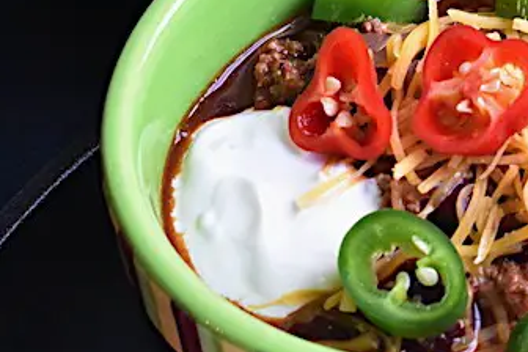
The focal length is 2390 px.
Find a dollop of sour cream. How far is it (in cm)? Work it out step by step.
Location: (263, 211)
Edges: (206, 121), (311, 288)
Apparent size = √((311 - 206)² + (288 - 121)²) = 197 px
Actual size ≈ 4.1 cm
Depth = focal length × actual size / apparent size = 2390 × 4.1 / 197 = 49.7 cm
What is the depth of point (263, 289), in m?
0.482
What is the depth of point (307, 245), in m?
0.486
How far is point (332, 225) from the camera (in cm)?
48.9
